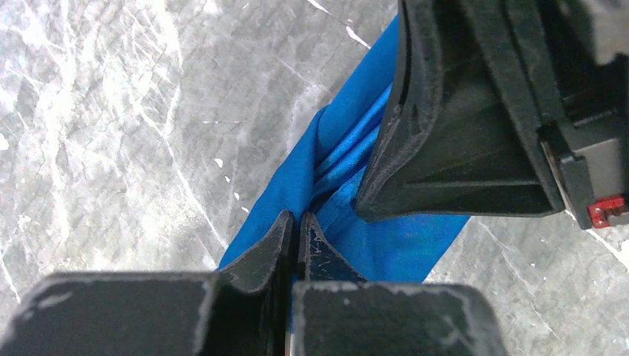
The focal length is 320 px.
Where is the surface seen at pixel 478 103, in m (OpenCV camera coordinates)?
(0.040, -0.019, 0.078)

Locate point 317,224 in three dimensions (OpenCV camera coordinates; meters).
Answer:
(0.001, 0.017, 0.124)

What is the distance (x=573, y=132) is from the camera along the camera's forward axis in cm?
7.2

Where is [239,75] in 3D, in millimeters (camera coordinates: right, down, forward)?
(-41, -58, 178)

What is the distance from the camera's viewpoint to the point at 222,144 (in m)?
0.18

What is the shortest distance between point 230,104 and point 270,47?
0.04m

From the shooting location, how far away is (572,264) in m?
0.16

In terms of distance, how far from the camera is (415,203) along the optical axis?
0.449 feet

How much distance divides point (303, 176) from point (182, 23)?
11.5 centimetres

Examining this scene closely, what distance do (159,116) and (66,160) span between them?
63 mm

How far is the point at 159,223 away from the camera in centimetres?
18.1

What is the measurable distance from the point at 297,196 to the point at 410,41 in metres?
0.08

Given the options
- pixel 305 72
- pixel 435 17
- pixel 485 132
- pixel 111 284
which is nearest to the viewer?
pixel 111 284

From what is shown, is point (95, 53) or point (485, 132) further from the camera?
point (95, 53)

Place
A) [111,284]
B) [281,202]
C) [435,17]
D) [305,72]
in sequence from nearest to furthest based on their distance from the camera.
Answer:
[111,284]
[435,17]
[281,202]
[305,72]

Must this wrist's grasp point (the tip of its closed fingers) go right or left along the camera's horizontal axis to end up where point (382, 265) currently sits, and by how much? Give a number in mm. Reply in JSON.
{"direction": "right", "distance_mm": 40}

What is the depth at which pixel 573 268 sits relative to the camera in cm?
16.3

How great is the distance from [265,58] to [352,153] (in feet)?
0.24

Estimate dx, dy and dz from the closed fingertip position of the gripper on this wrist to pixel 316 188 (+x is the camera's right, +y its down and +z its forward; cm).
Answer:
(0.7, -1.3, 1.1)

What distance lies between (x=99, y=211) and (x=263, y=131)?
0.351ft

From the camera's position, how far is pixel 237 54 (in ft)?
0.58

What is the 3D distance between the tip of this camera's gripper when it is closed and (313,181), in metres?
0.02

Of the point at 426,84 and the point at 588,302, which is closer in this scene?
the point at 426,84

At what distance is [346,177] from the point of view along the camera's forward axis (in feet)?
0.53

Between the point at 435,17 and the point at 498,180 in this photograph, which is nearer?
the point at 435,17

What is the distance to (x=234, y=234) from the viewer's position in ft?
0.58

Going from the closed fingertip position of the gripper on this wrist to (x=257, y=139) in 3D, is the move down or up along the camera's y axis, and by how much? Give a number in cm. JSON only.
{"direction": "up", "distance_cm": 4.0}
